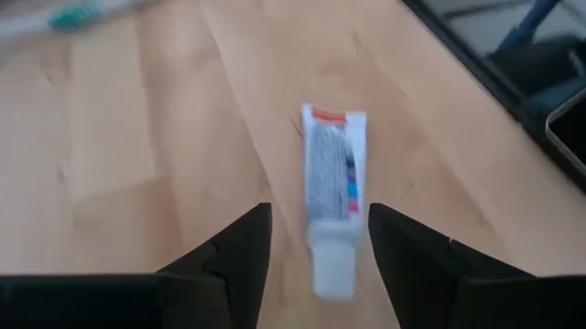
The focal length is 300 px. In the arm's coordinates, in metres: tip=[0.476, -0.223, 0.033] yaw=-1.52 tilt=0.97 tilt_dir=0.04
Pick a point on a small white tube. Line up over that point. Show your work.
Small white tube: at (331, 197)
Where the gripper would land: (317, 245)
Gap right in the image ~ 0.006 m
Gap up in the image ~ 0.020 m
Image right, in the arm's axes = (cos(yaw), sin(yaw)) = (cos(-1.52), sin(-1.52)) = (0.051, -0.999)
Image up, in the arm's axes = (-sin(yaw), cos(yaw)) = (0.999, 0.051)
Move = gap right * image right + gap up * image up = 0.006 * (0.051, -0.999) + 0.020 * (0.999, 0.051) = (0.020, -0.005) m
Target = tip + move = (0.476, -0.223) + (0.020, -0.005) = (0.496, -0.228) m
Length of the move = sqrt(0.020**2 + (-0.005)**2) = 0.021 m
Lined up before the move (within 0.02 m)? 0.021 >= 0.02, so no
